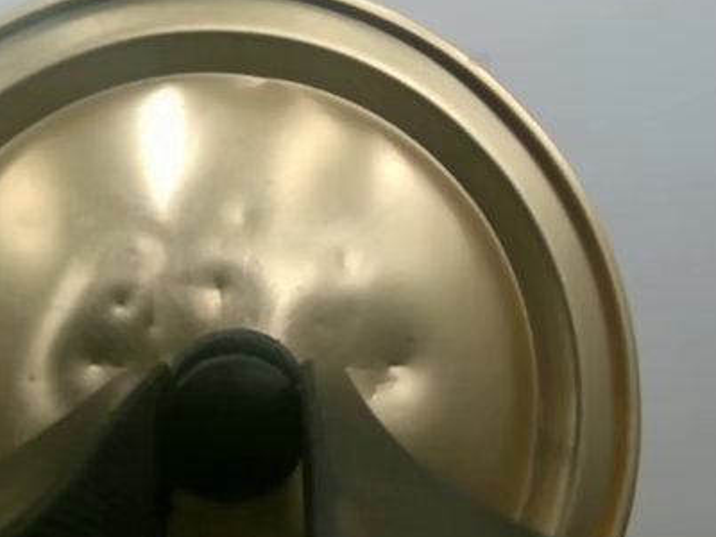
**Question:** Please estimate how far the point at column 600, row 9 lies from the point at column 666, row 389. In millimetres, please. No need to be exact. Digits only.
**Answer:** 227

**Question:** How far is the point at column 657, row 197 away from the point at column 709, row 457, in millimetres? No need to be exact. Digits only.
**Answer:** 158

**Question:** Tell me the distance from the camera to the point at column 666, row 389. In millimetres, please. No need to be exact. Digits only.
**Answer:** 428

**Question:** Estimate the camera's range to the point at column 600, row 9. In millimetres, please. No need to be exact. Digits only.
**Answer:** 408

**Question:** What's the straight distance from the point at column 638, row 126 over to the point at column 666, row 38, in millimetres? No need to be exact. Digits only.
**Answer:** 55

